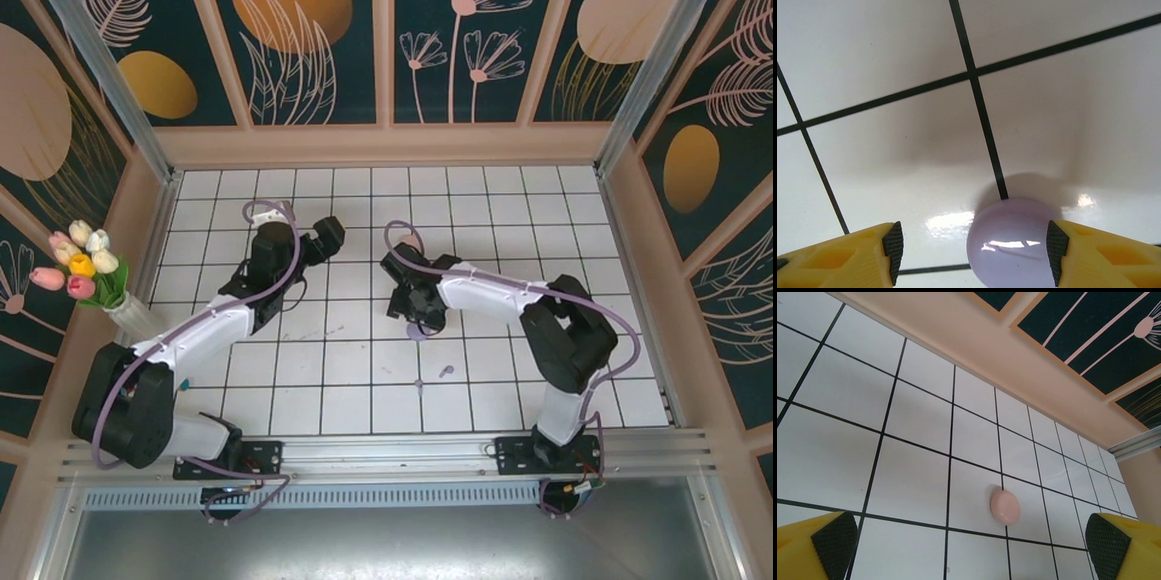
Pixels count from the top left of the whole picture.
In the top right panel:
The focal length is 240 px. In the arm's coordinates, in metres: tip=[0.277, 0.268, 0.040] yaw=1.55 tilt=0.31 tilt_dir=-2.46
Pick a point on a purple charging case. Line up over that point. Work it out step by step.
Purple charging case: at (1014, 243)
Spot straight below the gripper: (985, 201)
Error right in the picture ≈ 0.015 m
Error up in the picture ≈ -0.016 m
Picture right, in the arm's axes = (cos(yaw), sin(yaw)) = (cos(1.55), sin(1.55)) = (0.021, 1.000)
Picture up, in the arm's axes = (-sin(yaw), cos(yaw)) = (-1.000, 0.021)
Move = error right · picture right + error up · picture up = 0.015 · (0.021, 1.000) + (-0.016) · (-1.000, 0.021) = (0.016, 0.015) m
Target = tip + move = (0.277, 0.268) + (0.016, 0.015) = (0.293, 0.283) m
Length of the move = √(0.016² + 0.015²) = 0.022 m
Lined up before moving (within 0.02 m)? 0.022 ≥ 0.02, so no
